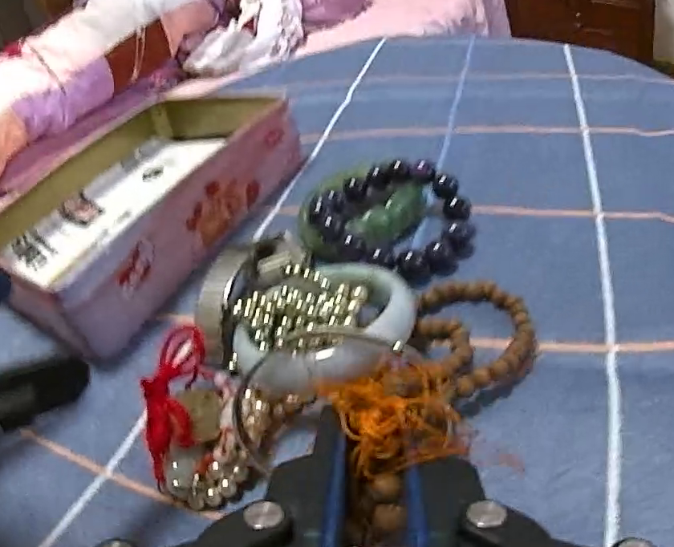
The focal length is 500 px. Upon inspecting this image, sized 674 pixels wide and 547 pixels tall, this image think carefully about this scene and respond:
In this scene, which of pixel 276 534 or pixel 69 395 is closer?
pixel 276 534

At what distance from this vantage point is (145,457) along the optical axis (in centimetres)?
17.9

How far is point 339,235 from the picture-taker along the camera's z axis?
0.23 m

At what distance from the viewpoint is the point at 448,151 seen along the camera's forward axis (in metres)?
0.30

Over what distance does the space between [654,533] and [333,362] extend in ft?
0.39

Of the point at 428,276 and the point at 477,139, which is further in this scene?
the point at 477,139

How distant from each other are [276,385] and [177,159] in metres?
0.27

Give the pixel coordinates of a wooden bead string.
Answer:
(375,509)

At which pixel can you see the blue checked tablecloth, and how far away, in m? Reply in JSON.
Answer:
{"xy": [664, 309], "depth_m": 0.172}

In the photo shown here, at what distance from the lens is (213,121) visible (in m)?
0.37

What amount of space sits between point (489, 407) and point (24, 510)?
7.46 inches

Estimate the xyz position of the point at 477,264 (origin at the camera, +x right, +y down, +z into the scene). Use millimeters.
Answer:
(65, -5, 223)

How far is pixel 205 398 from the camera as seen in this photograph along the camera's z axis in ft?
0.58

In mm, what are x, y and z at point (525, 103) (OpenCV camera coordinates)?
(135, -126, 327)

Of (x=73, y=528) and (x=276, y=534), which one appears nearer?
(x=276, y=534)

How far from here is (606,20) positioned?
1299 millimetres

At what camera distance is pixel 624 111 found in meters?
0.29

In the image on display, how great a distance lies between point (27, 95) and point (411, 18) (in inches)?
37.01

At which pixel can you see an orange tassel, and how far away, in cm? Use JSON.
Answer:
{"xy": [396, 415], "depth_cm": 10.5}

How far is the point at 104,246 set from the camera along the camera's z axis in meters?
0.21
